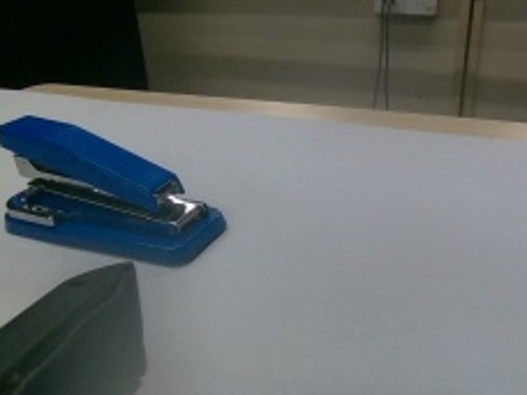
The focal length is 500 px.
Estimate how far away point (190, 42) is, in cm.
159.0
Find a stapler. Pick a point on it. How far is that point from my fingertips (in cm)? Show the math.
Where the fingertips would meet: at (374, 275), depth ≈ 11.2 cm
Stapler: at (102, 204), depth ≈ 28.0 cm
Forward = object depth − fingertip depth = 28.0 − 11.2 = 16.8 cm
Right of the fingertips ≈ -13.8 cm
Down from the fingertips ≈ -3.0 cm
Distance = √(forward² + right² + down²) = √(16.8² + (-13.8)² + (-3.0)²) = 21.9 cm
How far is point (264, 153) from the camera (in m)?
0.383
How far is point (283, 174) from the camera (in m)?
0.351
